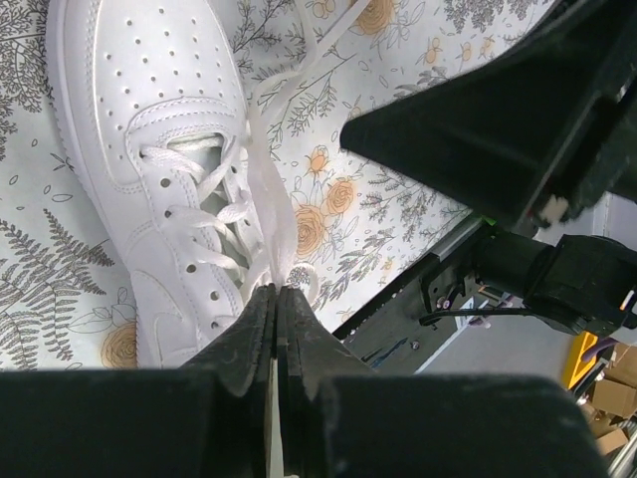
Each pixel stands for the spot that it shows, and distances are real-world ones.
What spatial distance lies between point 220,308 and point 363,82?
0.22 m

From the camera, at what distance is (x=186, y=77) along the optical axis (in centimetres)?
18.2

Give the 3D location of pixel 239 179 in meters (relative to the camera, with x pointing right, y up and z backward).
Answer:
(-0.038, 0.028, -0.201)

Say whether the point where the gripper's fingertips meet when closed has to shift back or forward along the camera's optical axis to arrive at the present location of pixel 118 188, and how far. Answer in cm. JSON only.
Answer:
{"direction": "forward", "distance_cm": 3.1}

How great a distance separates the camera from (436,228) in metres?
0.44

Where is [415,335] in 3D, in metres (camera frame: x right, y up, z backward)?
(0.103, -0.103, -0.464)

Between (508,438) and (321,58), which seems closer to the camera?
(508,438)

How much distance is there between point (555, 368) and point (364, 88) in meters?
0.69

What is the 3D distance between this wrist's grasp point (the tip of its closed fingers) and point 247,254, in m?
0.05

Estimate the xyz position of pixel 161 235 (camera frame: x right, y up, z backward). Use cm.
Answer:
(-6.8, 0.1, -18.1)

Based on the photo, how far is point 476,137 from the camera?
0.561ft

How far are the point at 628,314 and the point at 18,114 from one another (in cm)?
45.1

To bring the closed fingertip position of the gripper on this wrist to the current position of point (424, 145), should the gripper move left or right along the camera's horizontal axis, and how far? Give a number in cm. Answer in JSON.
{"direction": "right", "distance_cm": 5.6}

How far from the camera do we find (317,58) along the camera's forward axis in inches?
11.53

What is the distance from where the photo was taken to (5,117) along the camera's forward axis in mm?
195

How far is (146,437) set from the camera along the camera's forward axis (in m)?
0.03

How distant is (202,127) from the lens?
18.5 cm

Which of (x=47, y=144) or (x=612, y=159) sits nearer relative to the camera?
(x=612, y=159)

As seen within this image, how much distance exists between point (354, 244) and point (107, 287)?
7.92 inches

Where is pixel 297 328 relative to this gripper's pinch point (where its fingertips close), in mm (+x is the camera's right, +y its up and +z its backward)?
(8, -1, 48)

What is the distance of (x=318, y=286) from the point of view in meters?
0.36

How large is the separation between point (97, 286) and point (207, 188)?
116mm

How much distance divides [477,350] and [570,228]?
23.1cm

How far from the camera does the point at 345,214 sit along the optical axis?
35.5 cm

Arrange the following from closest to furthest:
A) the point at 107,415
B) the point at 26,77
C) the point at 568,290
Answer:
1. the point at 107,415
2. the point at 26,77
3. the point at 568,290

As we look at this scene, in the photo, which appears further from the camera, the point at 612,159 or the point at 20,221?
the point at 20,221

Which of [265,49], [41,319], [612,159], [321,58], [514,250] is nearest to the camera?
[612,159]
